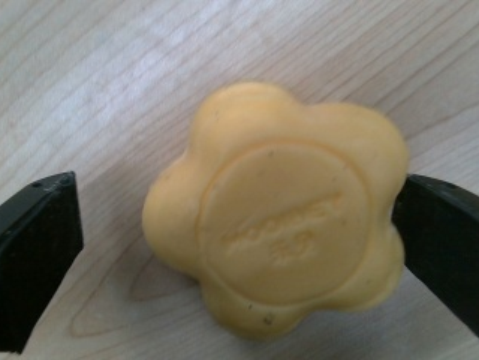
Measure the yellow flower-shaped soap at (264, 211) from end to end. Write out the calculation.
Real size ~ 5.7 cm
Endpoints: (154, 185), (401, 245)
Apparent size = sqrt((401 - 154)**2 + (245 - 185)**2) = 254 px
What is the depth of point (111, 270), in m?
0.113
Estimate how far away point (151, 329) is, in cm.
11.7
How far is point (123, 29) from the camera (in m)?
0.095
